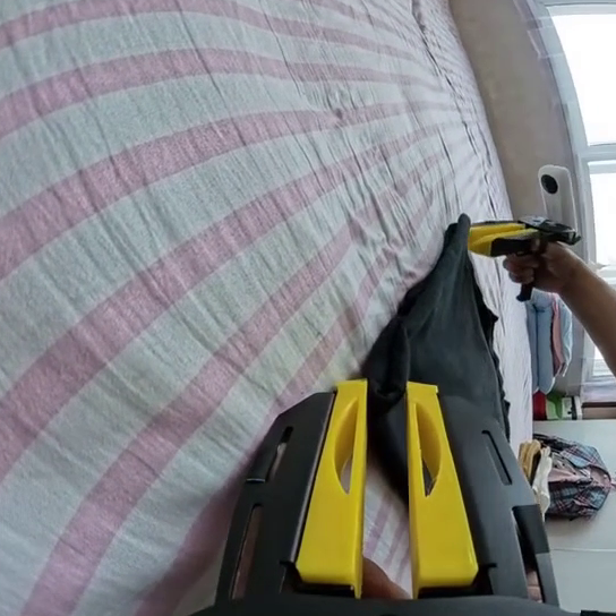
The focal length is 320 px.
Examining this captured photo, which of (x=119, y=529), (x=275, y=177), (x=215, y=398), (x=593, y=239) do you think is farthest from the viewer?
(x=593, y=239)

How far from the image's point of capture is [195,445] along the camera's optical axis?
10.4cm

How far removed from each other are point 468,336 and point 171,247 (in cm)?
38.1

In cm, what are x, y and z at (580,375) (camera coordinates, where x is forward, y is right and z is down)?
(176.0, 200.2, 40.0)

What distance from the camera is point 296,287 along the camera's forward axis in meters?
0.156

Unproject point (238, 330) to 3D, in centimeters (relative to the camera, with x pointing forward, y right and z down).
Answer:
(12.6, -2.7, 0.8)

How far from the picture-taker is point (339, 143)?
8.37 inches

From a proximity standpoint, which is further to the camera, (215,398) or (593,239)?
(593,239)

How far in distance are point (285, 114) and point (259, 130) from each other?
0.031 metres

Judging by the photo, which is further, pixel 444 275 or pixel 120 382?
pixel 444 275

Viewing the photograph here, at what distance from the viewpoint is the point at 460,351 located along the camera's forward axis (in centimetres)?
34.9

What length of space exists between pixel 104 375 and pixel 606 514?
7.633 feet

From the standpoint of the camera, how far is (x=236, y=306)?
126mm

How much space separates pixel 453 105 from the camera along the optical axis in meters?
0.594

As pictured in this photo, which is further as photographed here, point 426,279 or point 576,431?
point 576,431

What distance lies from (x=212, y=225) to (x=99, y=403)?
0.073 meters

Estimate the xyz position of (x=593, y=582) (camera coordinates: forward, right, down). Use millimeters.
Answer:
(779, 1493, 1404)

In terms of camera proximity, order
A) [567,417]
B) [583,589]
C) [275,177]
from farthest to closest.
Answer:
[567,417]
[583,589]
[275,177]

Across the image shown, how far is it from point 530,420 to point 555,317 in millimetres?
526

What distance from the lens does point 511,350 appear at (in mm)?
756

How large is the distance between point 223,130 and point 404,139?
0.259 meters

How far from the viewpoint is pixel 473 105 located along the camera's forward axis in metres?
0.894

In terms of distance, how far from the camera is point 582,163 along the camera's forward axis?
1267 millimetres
